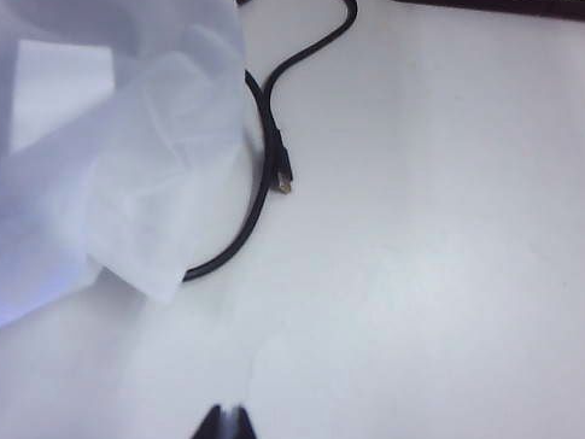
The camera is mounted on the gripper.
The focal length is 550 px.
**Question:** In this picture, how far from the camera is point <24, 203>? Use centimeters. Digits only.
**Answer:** 16.2

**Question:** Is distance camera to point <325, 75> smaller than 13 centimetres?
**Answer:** no

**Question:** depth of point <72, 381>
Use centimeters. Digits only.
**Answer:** 17.8

